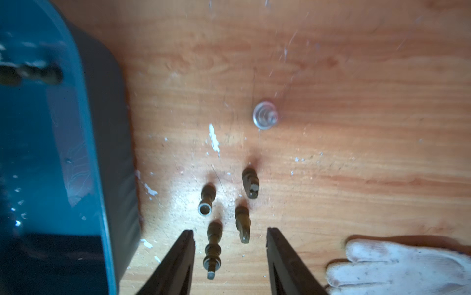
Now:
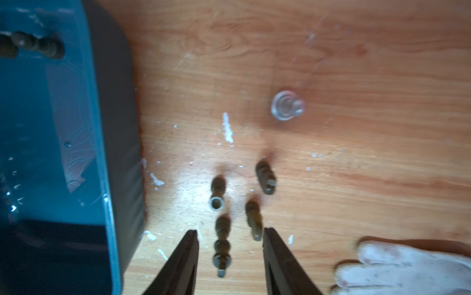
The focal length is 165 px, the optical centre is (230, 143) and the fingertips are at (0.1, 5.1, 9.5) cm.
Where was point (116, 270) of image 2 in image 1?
[111, 275]
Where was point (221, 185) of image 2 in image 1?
[210, 192]
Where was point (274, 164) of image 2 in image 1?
[259, 170]
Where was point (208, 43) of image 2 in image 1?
[191, 63]
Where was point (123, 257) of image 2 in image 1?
[118, 263]
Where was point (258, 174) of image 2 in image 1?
[243, 180]
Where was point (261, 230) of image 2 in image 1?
[248, 233]
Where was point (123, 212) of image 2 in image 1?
[117, 221]
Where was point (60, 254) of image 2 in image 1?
[62, 265]
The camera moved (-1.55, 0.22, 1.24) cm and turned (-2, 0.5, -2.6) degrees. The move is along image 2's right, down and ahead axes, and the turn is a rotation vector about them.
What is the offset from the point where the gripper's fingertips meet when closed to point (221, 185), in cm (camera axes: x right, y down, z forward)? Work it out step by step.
Match in image 1: (210, 192)
Lens distortion: small
With the camera's turn undone = (210, 192) rotated by (2, -0.5, 2.6) degrees = (207, 185)
Disparity in x = 207 − 221 = -14 px
Pixels from centre = 207 − 230 = -23 px
Depth = (focal length × move right − pixels from centre × move ahead) / disparity = (165 × (-1.55) − (-23) × 1.24) / (-14) = (-255.75 − (-28.52)) / (-14) = -227.23 / (-14) = 16.2 cm
Right of the camera ≈ -0.9 cm
Down from the camera ≈ 3.8 cm
Offset = (right, down, depth) − fingertips = (-0.9, 3.8, 16.2) − (0.1, 5.1, 9.5) = (-1.0, -1.3, 6.7) cm
Between the fingers? no
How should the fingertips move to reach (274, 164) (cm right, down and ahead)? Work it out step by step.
Match in image 1: (259, 170)
Lens distortion: small
With the camera's turn undone = (259, 170) rotated by (2, -0.5, 2.6) degrees = (256, 165)
Disparity in x = 256 − 274 = -18 px
Pixels from centre = 256 − 230 = 26 px
Depth = (focal length × move right − pixels from centre × move ahead) / disparity = (165 × (-1.55) − 26 × 1.24) / (-18) = (-255.75 − 32.24) / (-18) = -287.99 / (-18) = 16.0 cm
Right of the camera ≈ 4.2 cm
Down from the camera ≈ 1.9 cm
Offset = (right, down, depth) − fingertips = (4.2, 1.9, 16.0) − (0.1, 5.1, 9.5) = (4.1, -3.2, 6.5) cm
Between the fingers? no
